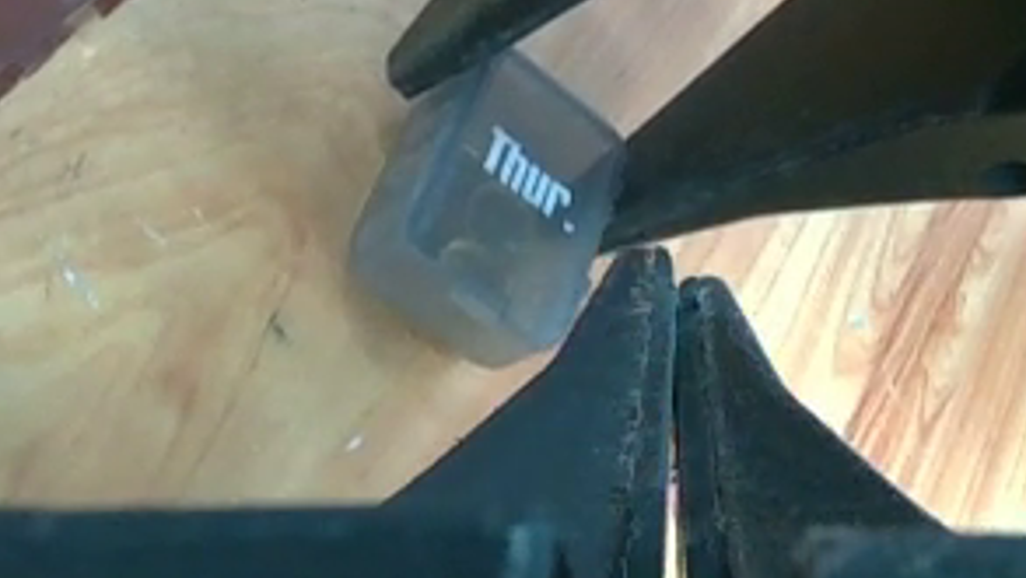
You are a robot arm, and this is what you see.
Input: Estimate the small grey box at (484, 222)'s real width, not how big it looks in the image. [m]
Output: 0.031m
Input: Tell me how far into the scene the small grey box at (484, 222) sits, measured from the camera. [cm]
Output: 18.0cm
